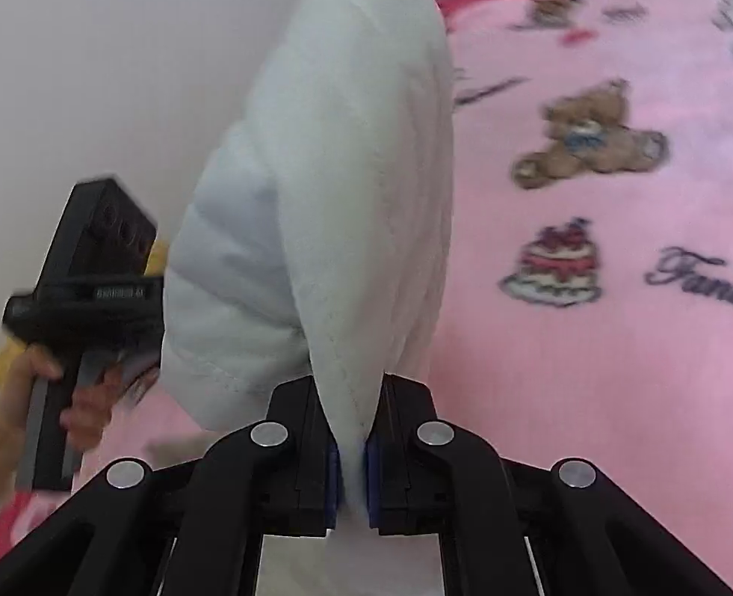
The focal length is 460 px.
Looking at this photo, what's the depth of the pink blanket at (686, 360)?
around 0.269 meters

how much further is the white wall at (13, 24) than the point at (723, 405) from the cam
around 0.406 meters

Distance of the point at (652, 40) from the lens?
around 0.526 meters

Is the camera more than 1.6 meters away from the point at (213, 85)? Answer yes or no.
no

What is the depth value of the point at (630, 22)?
around 0.591 meters

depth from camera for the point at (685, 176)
around 0.363 meters

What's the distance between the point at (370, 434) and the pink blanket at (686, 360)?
around 0.290 meters

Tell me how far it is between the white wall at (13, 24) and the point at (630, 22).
around 1.233 meters

